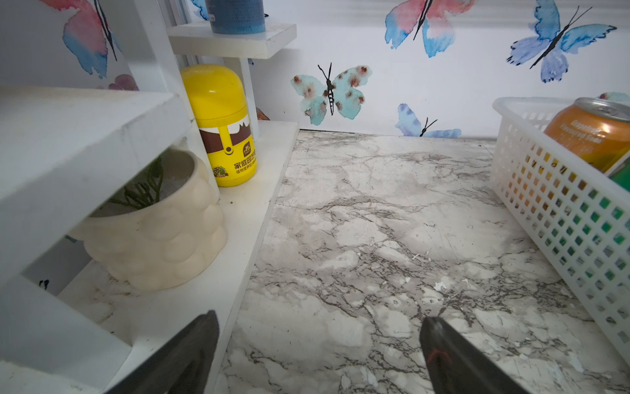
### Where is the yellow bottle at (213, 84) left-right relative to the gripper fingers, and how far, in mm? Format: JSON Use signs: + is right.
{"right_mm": -106}

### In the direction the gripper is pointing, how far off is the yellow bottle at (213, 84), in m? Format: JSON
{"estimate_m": 0.187}

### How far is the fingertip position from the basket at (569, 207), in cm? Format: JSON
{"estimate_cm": 24.9}

